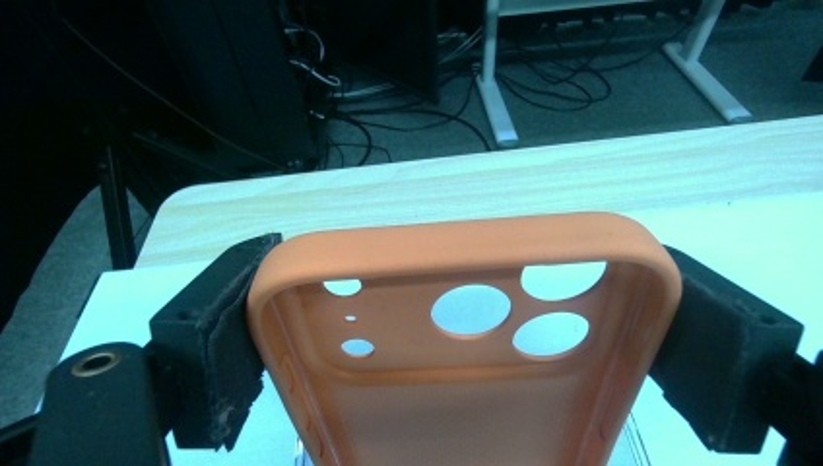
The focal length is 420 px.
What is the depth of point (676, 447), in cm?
18.2
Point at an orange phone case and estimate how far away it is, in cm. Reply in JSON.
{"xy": [416, 391], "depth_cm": 9.5}
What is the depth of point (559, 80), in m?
1.575
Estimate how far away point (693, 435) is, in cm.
18.4
